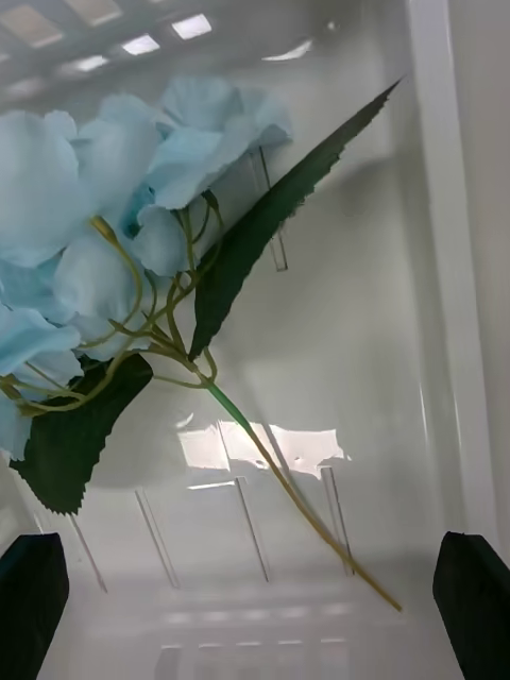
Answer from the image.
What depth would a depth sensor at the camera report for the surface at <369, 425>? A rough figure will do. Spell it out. Twenty centimetres.
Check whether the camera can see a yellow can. No.
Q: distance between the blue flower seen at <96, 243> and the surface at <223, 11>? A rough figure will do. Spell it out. Eleven centimetres.
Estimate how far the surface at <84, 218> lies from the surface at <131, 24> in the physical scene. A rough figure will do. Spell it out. Nine centimetres.
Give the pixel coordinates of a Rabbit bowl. No Rabbit bowl in this image.
